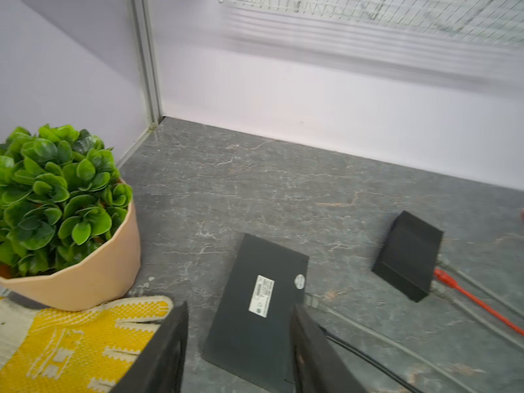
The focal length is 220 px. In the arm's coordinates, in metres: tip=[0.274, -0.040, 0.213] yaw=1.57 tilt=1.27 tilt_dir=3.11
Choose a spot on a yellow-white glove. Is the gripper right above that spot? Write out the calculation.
Yellow-white glove: pixel (52, 347)
Spot straight below the gripper: (212, 392)
Error right in the image ~ -0.178 m
Error up in the image ~ 0.035 m
Image right, in the arm's axes = (cos(yaw), sin(yaw)) = (cos(1.57), sin(1.57)) = (0.001, 1.000)
Image up, in the arm's axes = (-sin(yaw), cos(yaw)) = (-1.000, 0.001)
Move = error right * image right + error up * image up = -0.178 * (0.001, 1.000) + 0.035 * (-1.000, 0.001) = (-0.035, -0.178) m
New position = tip + move = (0.274, -0.040) + (-0.035, -0.178) = (0.239, -0.218) m
Length of the move = sqrt((-0.035)**2 + (-0.178)**2) = 0.181 m
Lined up (within 0.02 m)? 0.181 >= 0.02, so no
